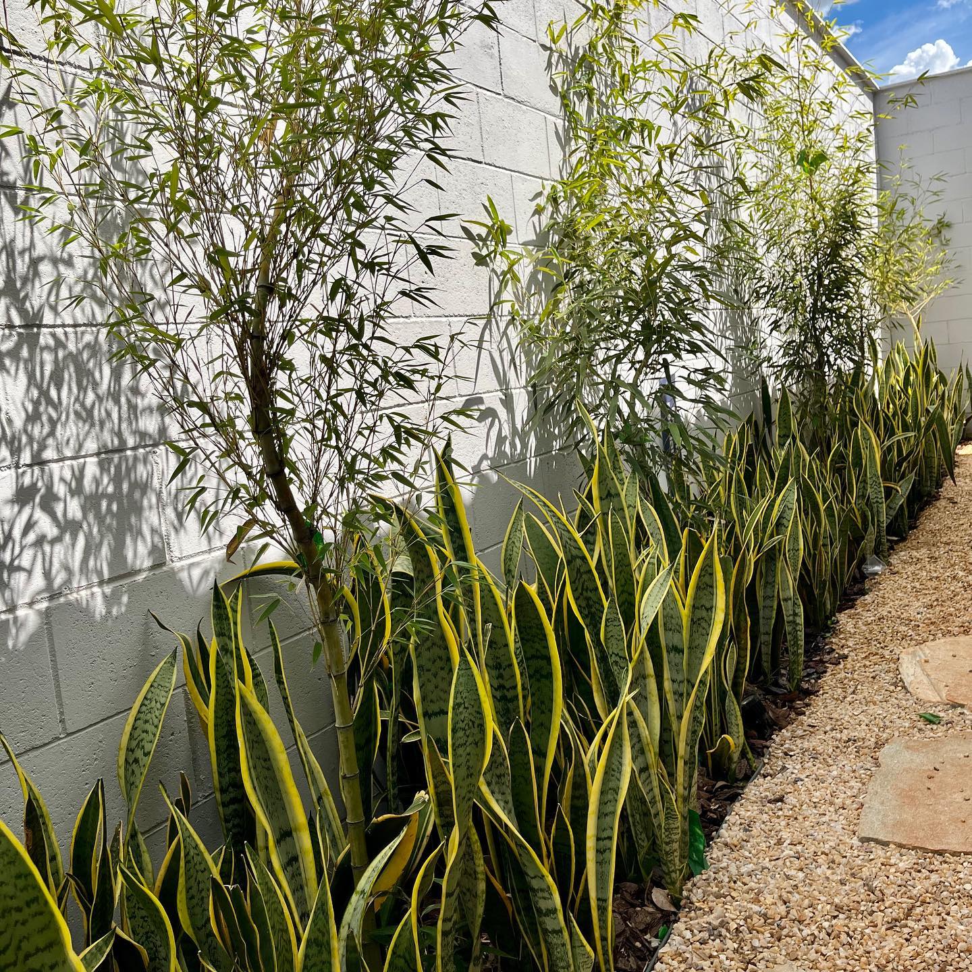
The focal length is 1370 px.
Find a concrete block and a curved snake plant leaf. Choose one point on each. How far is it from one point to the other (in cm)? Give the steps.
Concrete block: pixel (123, 638), depth ≈ 210.4 cm
Curved snake plant leaf: pixel (541, 682), depth ≈ 211.1 cm
Offset across the image ≈ 64.3 cm
Depth offset = 211.1 - 210.4 = 0.7 cm
Straight-line distance = √(offset across the image² + depth offset²) = √(64.3² + 0.7²) = 64.3 cm
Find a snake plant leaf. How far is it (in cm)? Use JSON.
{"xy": [308, 757], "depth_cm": 202.9}
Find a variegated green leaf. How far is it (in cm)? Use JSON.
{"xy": [144, 732], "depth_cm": 203.2}
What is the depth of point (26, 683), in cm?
196.6
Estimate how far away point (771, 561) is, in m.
3.059
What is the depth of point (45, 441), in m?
1.985
